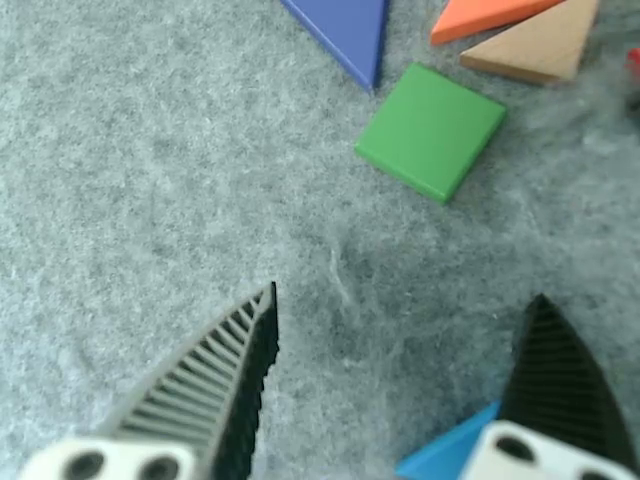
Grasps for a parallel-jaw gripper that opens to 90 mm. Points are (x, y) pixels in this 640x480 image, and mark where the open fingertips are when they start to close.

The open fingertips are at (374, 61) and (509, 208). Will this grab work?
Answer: No

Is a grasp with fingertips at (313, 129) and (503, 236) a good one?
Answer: Yes

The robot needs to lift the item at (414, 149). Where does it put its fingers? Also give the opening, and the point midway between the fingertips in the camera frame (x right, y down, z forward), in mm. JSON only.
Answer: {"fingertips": [[332, 154], [534, 126]], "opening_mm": 65, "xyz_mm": [36, -33, 150]}

